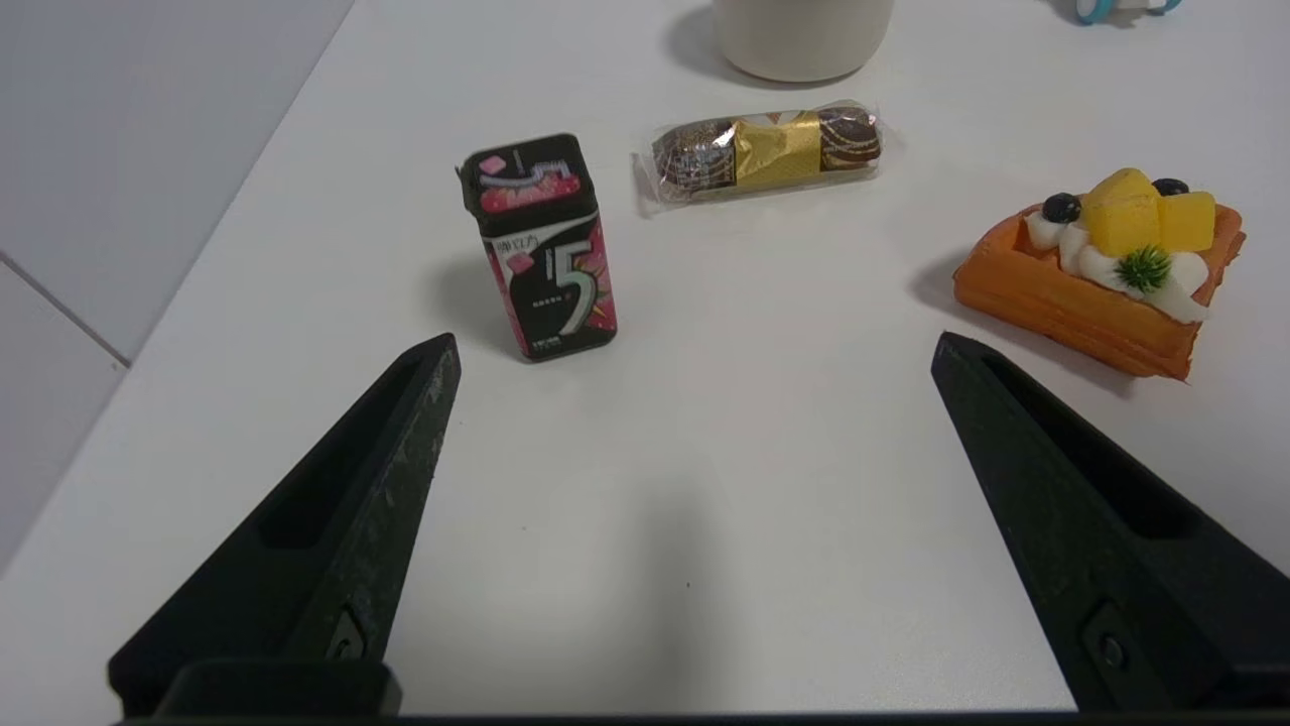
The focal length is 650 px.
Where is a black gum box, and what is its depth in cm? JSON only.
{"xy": [526, 179], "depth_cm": 22.2}
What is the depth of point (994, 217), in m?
0.308
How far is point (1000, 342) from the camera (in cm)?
26.1
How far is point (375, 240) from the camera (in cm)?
33.2
